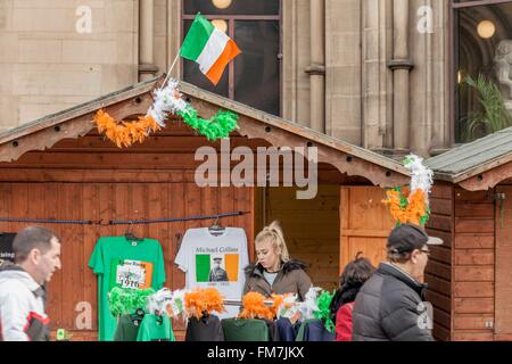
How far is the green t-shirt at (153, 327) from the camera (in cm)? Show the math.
Opposite edges: (136, 337), (175, 337)
Actual size: about 32.0 cm
Size in the image = 175 - 136 = 39 px
Focal length: about 970 px
Distance from the camera = focal length * actual size / size in the image = 970 * 32.0 / 39 = 795.9 cm
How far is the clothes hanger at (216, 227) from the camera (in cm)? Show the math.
Opposite edges: (214, 216), (222, 234)
Actual size: about 20.4 cm
Size in the image = sqrt((222 - 214)^2 + (234 - 216)^2) = 20 px
Distance from the camera = focal length * actual size / size in the image = 970 * 20.4 / 20 = 989.4 cm
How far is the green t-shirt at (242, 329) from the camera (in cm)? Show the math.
Opposite edges: (222, 329), (268, 329)
Actual size: about 38.2 cm
Size in the image = 268 - 222 = 46 px
Distance from the camera = focal length * actual size / size in the image = 970 * 38.2 / 46 = 805.5 cm
